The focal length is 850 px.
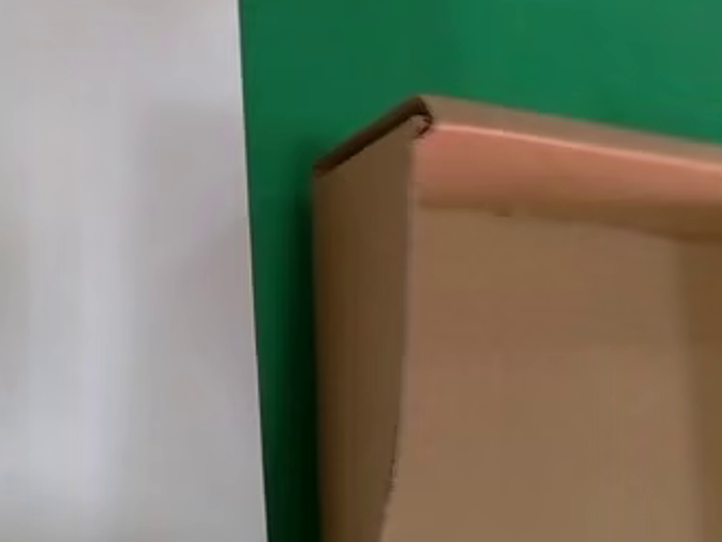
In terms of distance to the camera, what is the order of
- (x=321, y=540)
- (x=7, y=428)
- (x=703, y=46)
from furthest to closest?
(x=703, y=46) > (x=321, y=540) > (x=7, y=428)

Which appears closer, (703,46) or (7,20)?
(7,20)

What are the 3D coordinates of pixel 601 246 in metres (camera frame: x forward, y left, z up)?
(0.257, -0.071, 0.007)

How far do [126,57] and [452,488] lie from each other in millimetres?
132

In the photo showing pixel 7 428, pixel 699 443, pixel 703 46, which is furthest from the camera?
pixel 703 46

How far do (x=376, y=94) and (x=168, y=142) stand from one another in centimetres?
6.8

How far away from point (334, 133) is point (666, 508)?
0.147 meters

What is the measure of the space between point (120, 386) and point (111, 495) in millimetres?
23

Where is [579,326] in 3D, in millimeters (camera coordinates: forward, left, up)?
(249, -63, -16)

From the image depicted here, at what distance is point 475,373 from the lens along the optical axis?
0.228 meters

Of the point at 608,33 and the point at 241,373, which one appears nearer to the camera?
the point at 241,373

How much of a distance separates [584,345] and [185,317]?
120mm

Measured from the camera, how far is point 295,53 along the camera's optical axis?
0.736ft

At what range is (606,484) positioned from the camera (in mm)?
244

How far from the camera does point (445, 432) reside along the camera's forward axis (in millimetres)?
221

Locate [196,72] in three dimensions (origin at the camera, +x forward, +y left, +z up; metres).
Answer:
(0.203, 0.039, 0.047)

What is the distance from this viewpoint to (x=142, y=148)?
19.1 cm

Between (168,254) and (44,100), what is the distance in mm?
42

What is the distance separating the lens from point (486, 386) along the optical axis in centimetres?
23.0

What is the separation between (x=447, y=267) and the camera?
0.229 m

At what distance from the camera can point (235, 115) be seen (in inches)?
8.16

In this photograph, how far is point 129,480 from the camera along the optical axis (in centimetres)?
17.4
